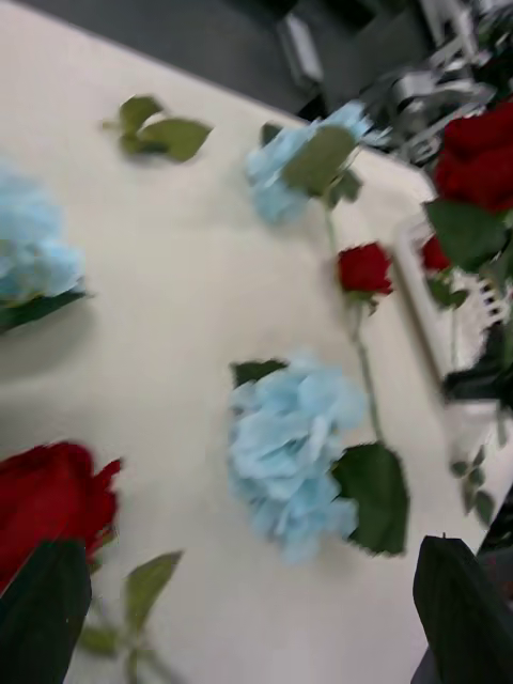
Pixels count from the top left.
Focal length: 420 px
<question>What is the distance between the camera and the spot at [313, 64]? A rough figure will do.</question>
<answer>244 cm</answer>
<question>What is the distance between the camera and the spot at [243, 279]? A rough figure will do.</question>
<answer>45 cm</answer>
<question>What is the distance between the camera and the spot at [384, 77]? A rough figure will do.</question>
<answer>362 cm</answer>
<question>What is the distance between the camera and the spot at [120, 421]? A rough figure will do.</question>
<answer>31 cm</answer>
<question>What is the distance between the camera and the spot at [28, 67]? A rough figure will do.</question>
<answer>34 cm</answer>
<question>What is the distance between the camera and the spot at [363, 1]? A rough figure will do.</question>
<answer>326 cm</answer>
